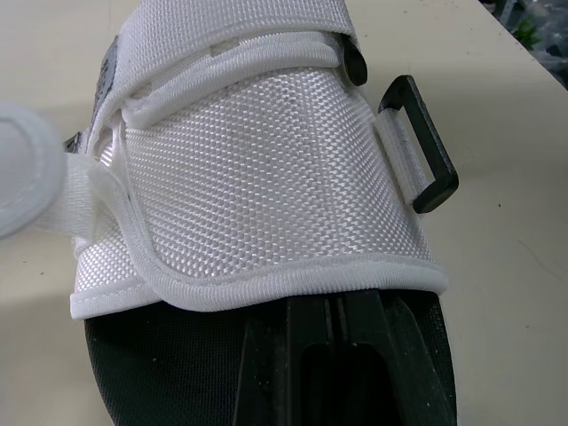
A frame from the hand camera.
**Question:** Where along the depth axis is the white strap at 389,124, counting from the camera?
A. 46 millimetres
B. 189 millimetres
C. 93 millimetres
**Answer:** C

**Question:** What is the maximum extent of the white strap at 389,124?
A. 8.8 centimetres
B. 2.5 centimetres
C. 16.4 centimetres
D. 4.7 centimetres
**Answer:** B

